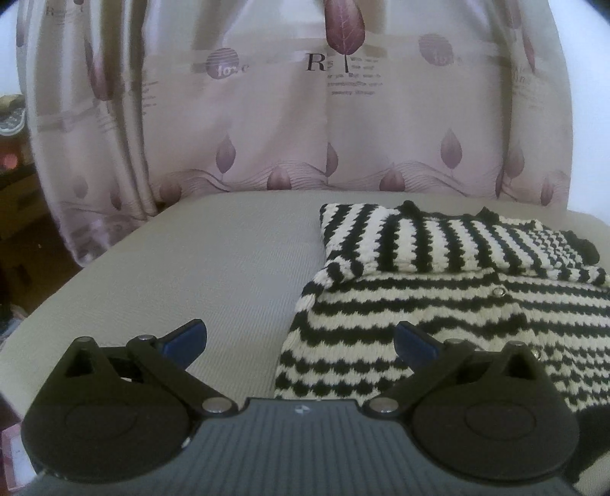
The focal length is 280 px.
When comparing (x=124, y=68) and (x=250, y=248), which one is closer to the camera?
(x=250, y=248)

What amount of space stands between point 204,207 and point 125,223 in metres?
0.409

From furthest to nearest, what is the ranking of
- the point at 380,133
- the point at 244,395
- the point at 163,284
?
the point at 380,133
the point at 163,284
the point at 244,395

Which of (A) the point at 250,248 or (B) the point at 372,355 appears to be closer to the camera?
(B) the point at 372,355

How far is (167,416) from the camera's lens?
0.168 ft

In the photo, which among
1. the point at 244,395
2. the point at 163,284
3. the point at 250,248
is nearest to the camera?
the point at 244,395

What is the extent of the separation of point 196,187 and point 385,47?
539mm

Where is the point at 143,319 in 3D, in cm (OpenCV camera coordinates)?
(-17.4, 7.3, 27.3)

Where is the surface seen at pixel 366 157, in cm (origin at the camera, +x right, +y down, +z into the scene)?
(13.3, -19.8, 55.7)

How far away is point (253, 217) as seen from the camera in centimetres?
50.1

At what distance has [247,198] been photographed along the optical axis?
60.6 cm

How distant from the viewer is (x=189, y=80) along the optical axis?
1.668 ft

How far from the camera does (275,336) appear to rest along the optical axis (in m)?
0.247

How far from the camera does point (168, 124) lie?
0.548 m

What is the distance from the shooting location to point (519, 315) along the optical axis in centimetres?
20.1

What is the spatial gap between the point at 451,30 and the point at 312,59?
12.30 inches

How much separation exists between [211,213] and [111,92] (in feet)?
1.410

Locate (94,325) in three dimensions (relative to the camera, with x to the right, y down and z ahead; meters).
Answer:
(-0.243, 0.085, 0.261)

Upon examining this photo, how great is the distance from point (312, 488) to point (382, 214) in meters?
0.359

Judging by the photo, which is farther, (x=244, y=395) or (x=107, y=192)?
(x=107, y=192)

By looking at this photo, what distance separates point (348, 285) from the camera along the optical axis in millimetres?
292

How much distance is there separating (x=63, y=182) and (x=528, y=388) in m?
1.044

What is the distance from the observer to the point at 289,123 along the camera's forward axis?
56.3 centimetres
